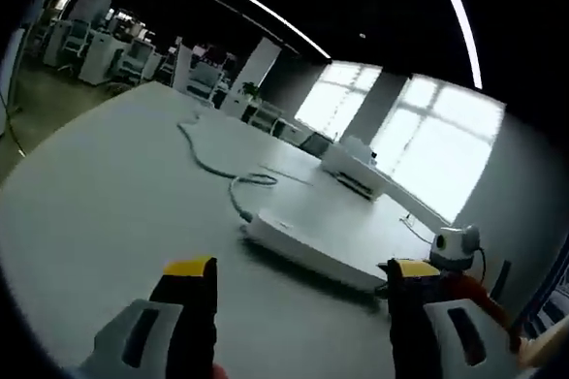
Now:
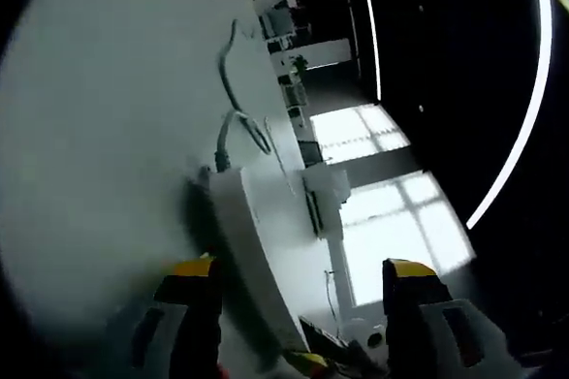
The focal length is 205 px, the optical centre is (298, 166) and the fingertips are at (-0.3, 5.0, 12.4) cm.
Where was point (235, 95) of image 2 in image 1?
[223, 171]
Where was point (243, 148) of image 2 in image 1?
[255, 196]
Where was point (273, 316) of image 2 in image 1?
[356, 280]
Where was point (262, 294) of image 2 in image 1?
[335, 271]
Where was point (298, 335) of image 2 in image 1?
[382, 281]
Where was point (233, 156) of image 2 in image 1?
[250, 209]
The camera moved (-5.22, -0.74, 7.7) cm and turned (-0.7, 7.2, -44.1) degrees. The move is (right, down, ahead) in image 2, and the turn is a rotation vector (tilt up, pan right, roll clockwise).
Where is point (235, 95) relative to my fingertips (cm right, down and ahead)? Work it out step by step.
Same point in image 1: (223, 171)
Lens distortion: too large to triangulate
Depth ≈ 26.9 cm
Right of the camera ≈ -9.1 cm
Down from the camera ≈ -10.2 cm
Offset = (right, down, depth) − fingertips = (-9.1, -10.2, 26.9) − (-0.3, 5.0, 12.4) = (-8.8, -15.2, 14.5) cm
If I closed now, would that point be between the fingertips? no
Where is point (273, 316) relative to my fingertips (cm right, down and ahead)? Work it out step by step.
Same point in image 1: (356, 280)
Lens distortion: too large to triangulate
Depth ≈ 14.2 cm
Right of the camera ≈ -2.2 cm
Down from the camera ≈ 13.0 cm
Offset = (right, down, depth) − fingertips = (-2.2, 13.0, 14.2) − (-0.3, 5.0, 12.4) = (-1.9, 8.0, 1.8) cm
If I closed now, would that point be between the fingertips? no
